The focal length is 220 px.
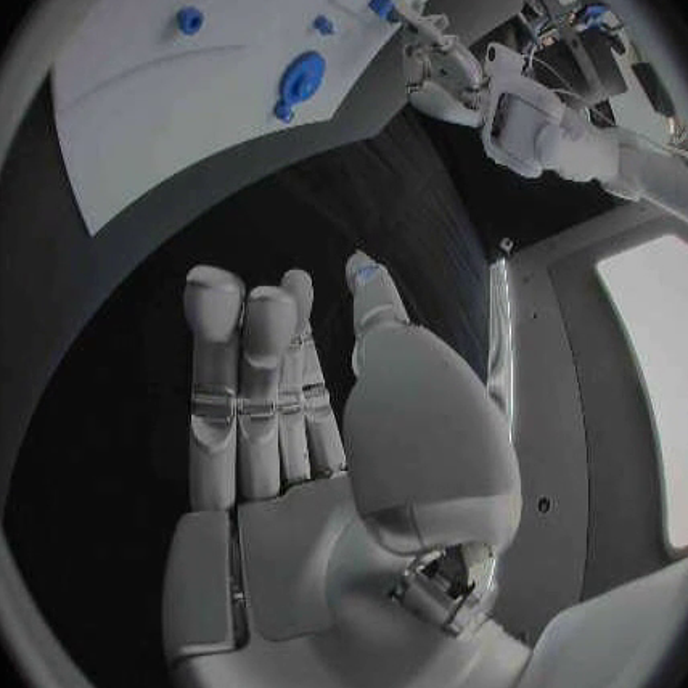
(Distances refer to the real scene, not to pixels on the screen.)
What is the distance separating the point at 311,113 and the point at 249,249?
1.446ft

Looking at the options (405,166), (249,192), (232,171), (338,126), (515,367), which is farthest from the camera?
(515,367)

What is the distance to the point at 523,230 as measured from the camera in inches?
95.74

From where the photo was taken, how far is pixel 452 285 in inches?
65.24

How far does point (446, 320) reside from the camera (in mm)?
1460

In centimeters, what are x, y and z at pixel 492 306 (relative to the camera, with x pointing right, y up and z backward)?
(211.3, 44.1, -263.4)

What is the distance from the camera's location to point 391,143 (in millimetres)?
1342

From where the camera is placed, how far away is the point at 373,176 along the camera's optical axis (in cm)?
111.1

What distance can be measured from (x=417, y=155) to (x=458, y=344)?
4.652 feet

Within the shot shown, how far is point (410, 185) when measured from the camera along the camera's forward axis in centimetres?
140.8

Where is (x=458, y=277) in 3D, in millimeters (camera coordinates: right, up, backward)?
(1059, 499, -1801)

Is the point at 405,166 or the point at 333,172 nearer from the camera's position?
the point at 333,172

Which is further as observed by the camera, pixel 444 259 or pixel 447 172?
pixel 447 172

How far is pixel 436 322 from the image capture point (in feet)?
4.43

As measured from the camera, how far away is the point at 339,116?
0.35 meters

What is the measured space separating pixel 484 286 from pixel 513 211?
1.07 meters

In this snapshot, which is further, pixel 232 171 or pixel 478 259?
pixel 478 259

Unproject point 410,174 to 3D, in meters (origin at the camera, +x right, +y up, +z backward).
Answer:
(0.517, 1.067, -1.454)

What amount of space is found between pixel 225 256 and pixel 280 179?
35.1 centimetres

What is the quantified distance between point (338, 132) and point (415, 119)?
230.9cm

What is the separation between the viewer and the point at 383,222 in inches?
43.18

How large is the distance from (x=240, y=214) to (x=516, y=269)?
3.59m

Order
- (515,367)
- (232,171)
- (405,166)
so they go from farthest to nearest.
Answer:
1. (515,367)
2. (405,166)
3. (232,171)
